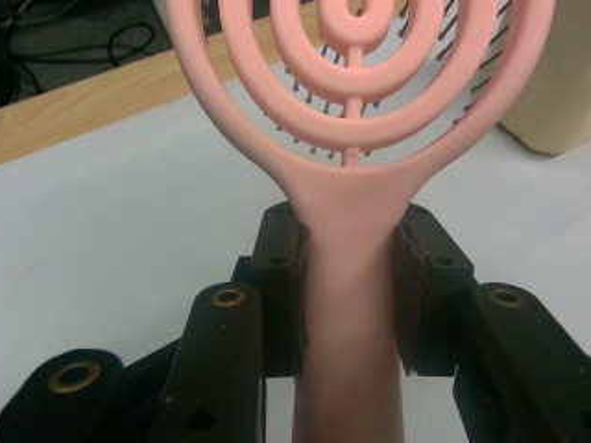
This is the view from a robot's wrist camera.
How far from the camera would you say pixel (28, 346) is? I need it in mm. Use a full sentence. Answer: The z-distance from the camera to pixel (28, 346) is 230 millimetres.
What's the distance from my viewpoint to the pink brush at (349, 139)? I need it in mm. Use a full sentence. Answer: The camera is separated from the pink brush at (349, 139) by 74 millimetres.
Which has the larger depth value, pixel (58, 379) or pixel (137, 335)? Use a full sentence. Answer: Measured from the camera, the farther of pixel (58, 379) and pixel (137, 335) is pixel (137, 335).
Pixel (566, 150) — depth? I need it in mm. Use a full sentence. Answer: The camera is separated from pixel (566, 150) by 268 millimetres.
Under 36 millimetres from the camera, pixel (301, 69)? Reply YES or NO. Answer: NO
Distance of pixel (381, 344) relative to the pink brush at (349, 139)? I need it in mm. Use a full sentence. Answer: The distance from the pink brush at (349, 139) to pixel (381, 344) is 41 millimetres.
